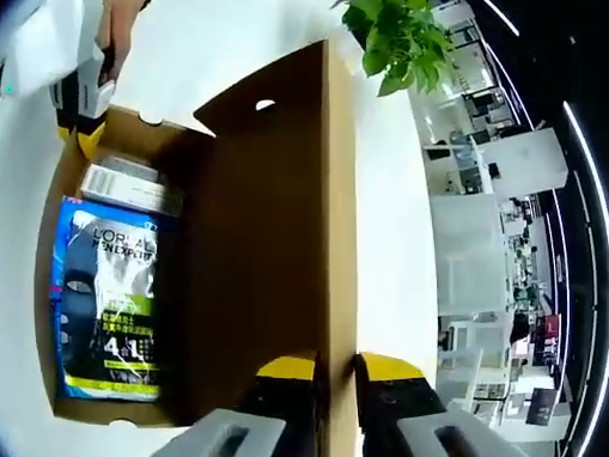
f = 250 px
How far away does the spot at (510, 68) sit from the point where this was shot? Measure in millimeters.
roughly 3318mm
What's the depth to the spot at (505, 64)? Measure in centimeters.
roughly 340.8cm
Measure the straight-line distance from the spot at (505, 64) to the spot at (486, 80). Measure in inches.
roughly 29.3in
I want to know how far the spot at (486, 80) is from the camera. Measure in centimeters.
roughly 408.7cm
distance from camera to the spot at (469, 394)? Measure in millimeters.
roughly 647mm
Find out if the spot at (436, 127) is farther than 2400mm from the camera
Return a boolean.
true
